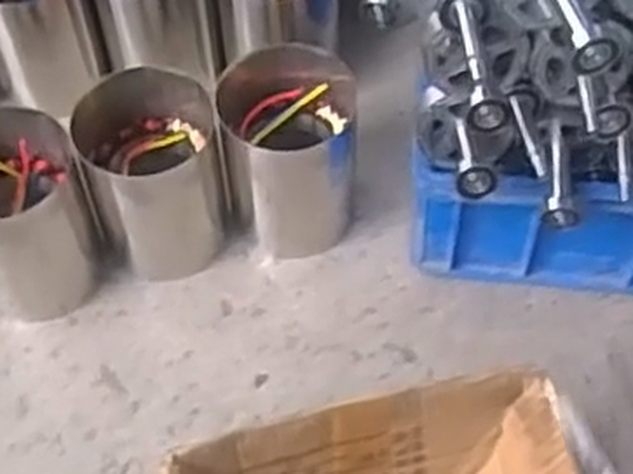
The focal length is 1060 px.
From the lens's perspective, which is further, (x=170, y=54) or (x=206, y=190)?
(x=170, y=54)

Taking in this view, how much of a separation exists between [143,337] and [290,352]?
131 millimetres

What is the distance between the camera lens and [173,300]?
0.964 metres

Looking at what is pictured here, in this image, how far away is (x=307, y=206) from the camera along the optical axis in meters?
0.964

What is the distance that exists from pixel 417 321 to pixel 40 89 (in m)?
0.450

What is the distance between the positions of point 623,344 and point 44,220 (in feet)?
1.675

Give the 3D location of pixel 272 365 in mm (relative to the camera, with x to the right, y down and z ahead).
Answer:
(-38, 113, 935)

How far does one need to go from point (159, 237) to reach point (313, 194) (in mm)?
142

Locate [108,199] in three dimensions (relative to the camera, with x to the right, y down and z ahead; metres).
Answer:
(-0.178, -0.032, 0.913)

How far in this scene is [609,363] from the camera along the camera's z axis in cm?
92.4

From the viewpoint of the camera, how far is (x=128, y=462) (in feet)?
2.880

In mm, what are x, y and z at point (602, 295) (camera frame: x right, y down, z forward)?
(258, 53, 961)

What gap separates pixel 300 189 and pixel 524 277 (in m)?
0.220

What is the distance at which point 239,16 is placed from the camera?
1.012 m

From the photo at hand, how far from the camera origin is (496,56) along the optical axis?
2.525ft

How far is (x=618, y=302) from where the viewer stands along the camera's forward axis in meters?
0.959

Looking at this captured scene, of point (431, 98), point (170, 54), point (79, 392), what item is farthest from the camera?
point (170, 54)

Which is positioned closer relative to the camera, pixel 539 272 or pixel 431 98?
pixel 431 98

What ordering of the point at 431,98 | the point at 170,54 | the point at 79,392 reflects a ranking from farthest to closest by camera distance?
the point at 170,54 > the point at 79,392 > the point at 431,98

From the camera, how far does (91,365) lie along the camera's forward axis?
0.931 m

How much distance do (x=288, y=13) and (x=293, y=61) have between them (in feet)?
0.442

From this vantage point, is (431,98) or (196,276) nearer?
(431,98)

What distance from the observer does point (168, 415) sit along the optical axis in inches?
35.52
